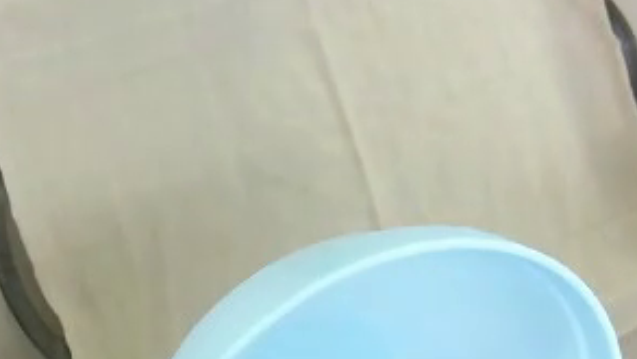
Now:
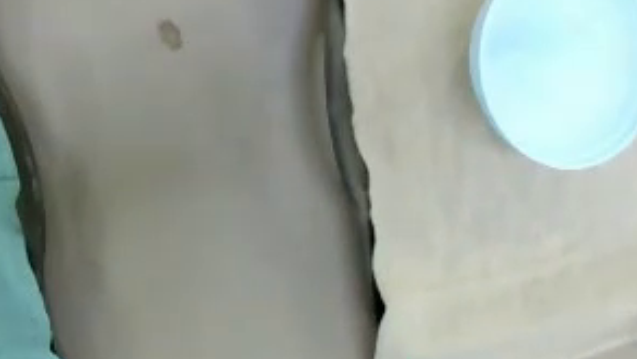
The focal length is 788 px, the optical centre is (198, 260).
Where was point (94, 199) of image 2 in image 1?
out of view
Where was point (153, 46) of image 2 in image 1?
out of view
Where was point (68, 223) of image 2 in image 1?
out of view
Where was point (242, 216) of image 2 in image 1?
out of view
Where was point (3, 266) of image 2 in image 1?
out of view
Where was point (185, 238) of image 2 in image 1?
out of view
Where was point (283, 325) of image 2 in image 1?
out of view
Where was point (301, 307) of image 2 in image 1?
out of view
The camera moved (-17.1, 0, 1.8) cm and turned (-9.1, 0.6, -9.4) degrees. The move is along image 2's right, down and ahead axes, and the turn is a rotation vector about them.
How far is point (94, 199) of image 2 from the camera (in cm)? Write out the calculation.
Match in image 1: out of view, so can't triangulate
Depth ~ 42.5 cm
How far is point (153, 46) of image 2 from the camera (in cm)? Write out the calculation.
Match in image 1: out of view, so can't triangulate
Depth ~ 40.5 cm
